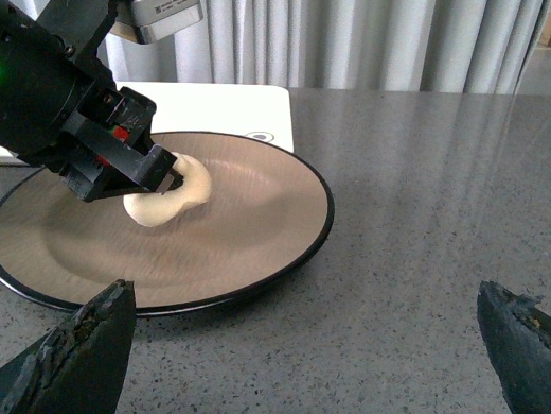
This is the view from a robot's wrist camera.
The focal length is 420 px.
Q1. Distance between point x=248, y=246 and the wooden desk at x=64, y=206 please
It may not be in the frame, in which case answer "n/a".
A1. n/a

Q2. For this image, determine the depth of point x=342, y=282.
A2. 290 mm, roughly.

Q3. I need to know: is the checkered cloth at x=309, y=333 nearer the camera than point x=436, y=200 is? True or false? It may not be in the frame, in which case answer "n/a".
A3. n/a

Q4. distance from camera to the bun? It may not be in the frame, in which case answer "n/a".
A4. Roughly 285 mm.

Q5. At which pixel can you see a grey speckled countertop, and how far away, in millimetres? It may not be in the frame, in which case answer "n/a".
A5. x=431, y=204, 387 mm

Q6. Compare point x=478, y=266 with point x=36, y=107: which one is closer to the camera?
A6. Point x=36, y=107 is closer.

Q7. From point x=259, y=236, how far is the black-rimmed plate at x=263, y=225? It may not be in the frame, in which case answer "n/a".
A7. It comes to 13 mm.

